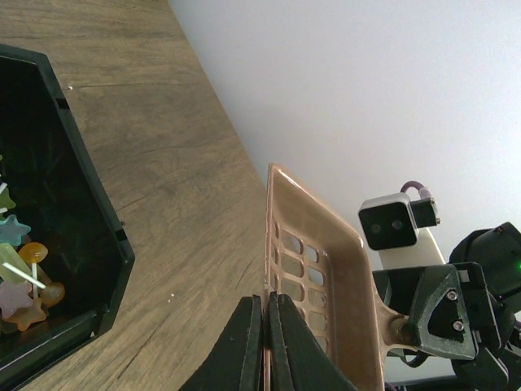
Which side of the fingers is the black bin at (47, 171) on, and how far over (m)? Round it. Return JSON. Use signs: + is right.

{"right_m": -0.14}

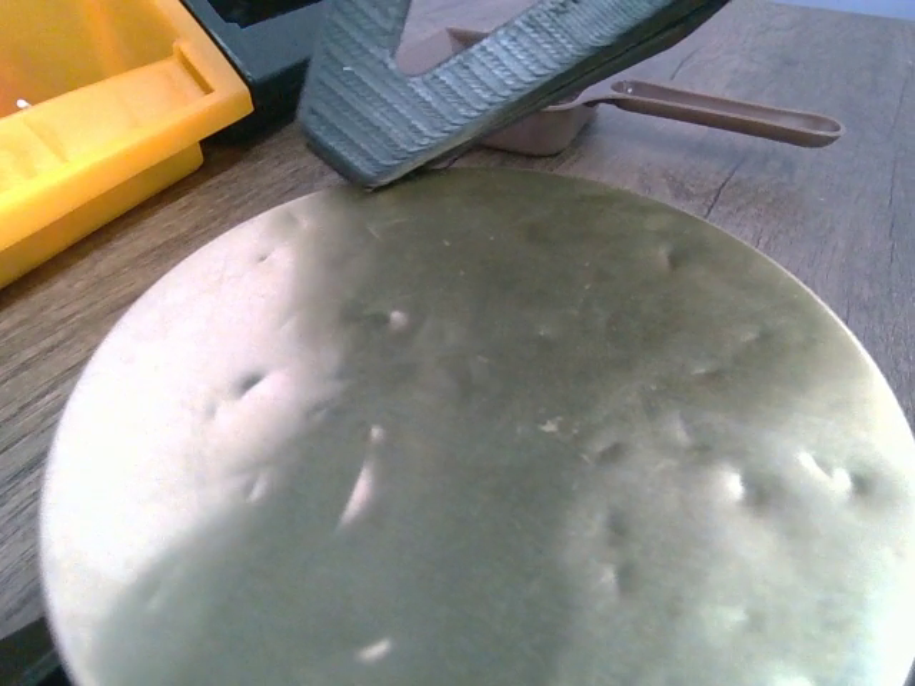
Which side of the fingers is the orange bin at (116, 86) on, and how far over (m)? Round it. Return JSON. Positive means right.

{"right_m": -0.11}

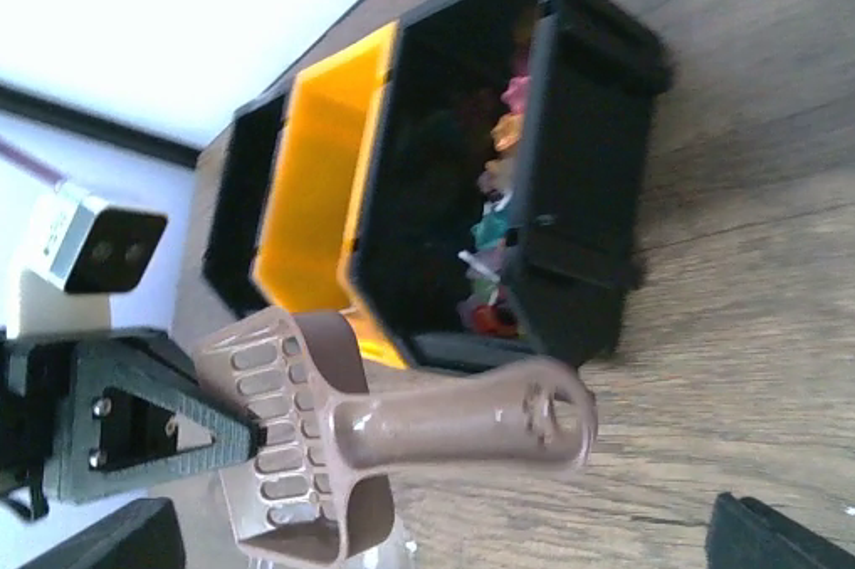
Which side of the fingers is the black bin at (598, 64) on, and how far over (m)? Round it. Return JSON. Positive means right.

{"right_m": 0.06}

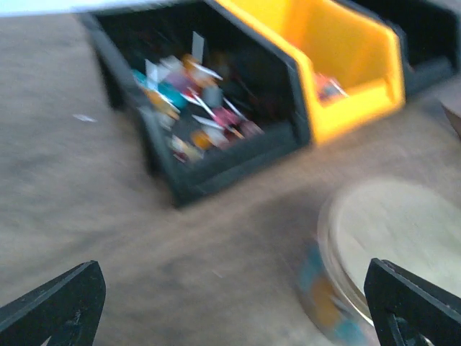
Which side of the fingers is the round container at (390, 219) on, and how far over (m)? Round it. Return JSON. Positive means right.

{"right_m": 0.08}

